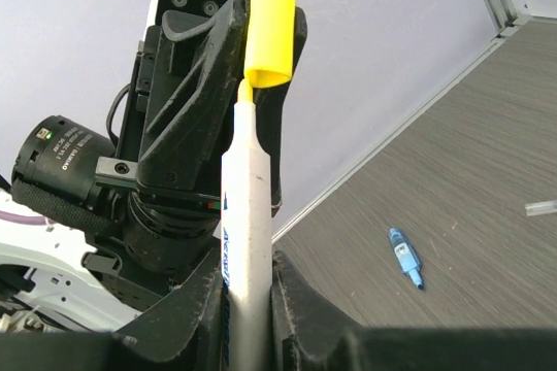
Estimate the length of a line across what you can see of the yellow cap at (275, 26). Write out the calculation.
Physical span ≈ 1.2 cm
Endpoints: (249, 25), (293, 27)
Span in the image = sqrt((293 - 249)^2 + (27 - 25)^2) = 44 px
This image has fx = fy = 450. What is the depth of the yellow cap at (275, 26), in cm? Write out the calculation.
Distance from the camera = focal length * physical span / span in the image = 450 * 1.2 / 44 = 12.3 cm
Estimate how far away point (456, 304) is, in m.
0.53
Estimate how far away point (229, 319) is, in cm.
10.3
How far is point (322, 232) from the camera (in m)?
0.77
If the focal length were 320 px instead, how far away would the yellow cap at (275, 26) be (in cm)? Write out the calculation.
Distance from the camera = focal length * physical span / span in the image = 320 * 1.2 / 44 = 8.7 cm
